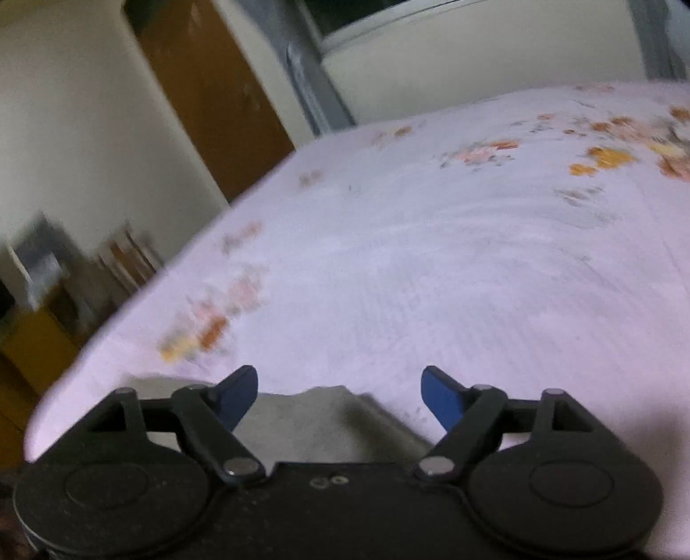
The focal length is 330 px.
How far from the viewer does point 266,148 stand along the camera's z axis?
1.867 metres

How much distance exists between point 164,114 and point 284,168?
1666 millimetres

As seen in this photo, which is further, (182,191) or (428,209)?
(182,191)

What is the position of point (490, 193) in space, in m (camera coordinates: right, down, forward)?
(0.178, -0.108, 0.371)

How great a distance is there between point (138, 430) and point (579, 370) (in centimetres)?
21.9

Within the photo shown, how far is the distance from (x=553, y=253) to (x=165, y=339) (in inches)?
20.99

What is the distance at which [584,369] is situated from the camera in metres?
0.161

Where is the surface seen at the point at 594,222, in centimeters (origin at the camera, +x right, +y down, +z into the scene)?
(23.7, -5.9, 24.8)

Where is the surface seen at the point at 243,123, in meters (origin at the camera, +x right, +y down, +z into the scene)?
(-0.618, -0.966, 1.809)

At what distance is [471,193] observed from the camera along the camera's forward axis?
1.287 ft

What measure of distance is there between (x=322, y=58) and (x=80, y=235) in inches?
67.17

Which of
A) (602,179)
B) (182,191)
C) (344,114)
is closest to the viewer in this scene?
(602,179)

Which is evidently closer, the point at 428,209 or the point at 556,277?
the point at 556,277

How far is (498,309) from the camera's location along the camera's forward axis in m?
0.233

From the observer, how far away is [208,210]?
2.314 metres

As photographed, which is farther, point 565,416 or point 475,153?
point 475,153

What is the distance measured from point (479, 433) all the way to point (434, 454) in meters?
0.015

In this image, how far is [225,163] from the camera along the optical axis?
6.842 feet

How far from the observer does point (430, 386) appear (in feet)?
0.406

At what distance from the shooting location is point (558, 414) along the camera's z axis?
0.075 meters

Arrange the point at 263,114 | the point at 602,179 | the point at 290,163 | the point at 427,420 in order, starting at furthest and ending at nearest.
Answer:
the point at 263,114
the point at 290,163
the point at 602,179
the point at 427,420

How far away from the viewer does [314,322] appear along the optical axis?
1.075ft

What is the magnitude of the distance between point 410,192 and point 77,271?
183.1 centimetres
